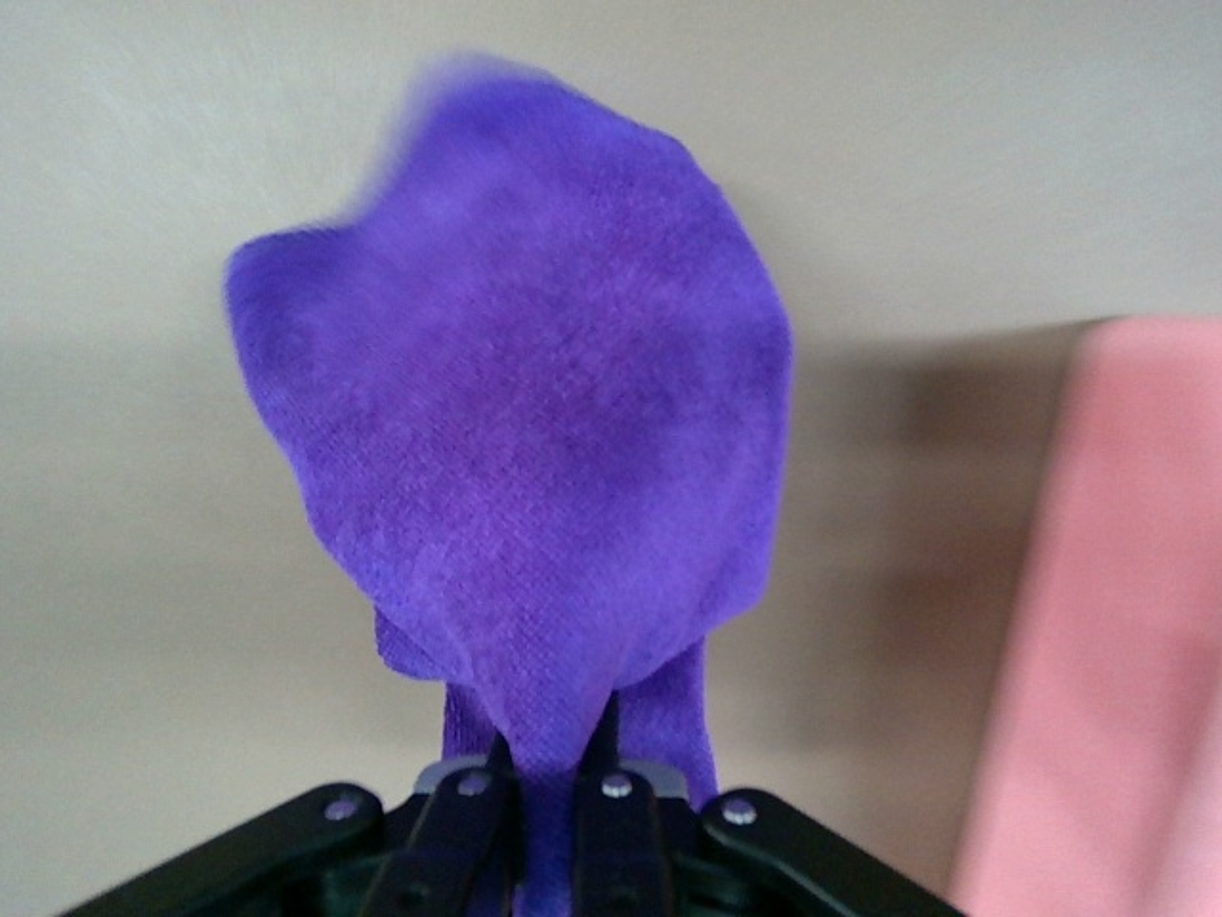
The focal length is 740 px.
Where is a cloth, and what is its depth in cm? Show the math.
Location: (516, 371)
Endpoints: (354, 578), (787, 335)
Size in pixels = sqrt((787 - 354)^2 + (578 - 335)^2) = 497 px
True size ≈ 12.5 cm
Distance from the camera = focal length * true size / size in pixels = 740 * 12.5 / 497 = 18.6 cm
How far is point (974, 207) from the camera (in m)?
0.231
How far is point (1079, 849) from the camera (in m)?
0.296
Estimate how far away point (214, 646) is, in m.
0.269
